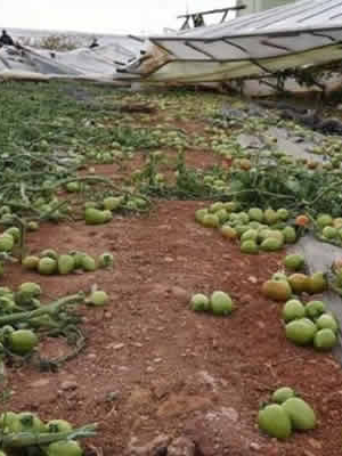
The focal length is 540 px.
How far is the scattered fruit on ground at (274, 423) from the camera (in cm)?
157.1
